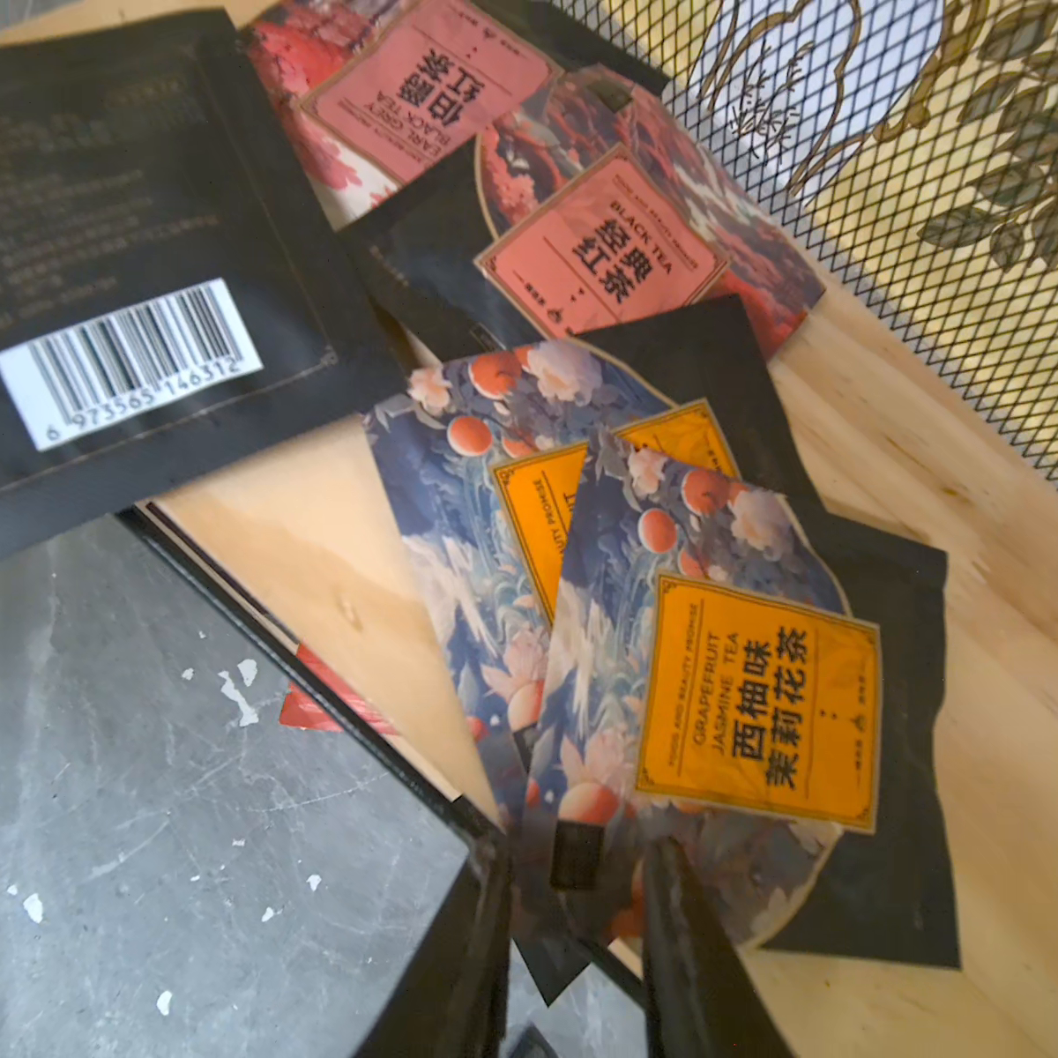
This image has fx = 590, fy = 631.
If the image were rotated 180 degrees, which side would the black-backed tea bag at (86, 302) be on, right or left?
right
In a horizontally flipped print of this photo, which half, right or left, should you tell a friend to check for the barcode?
right
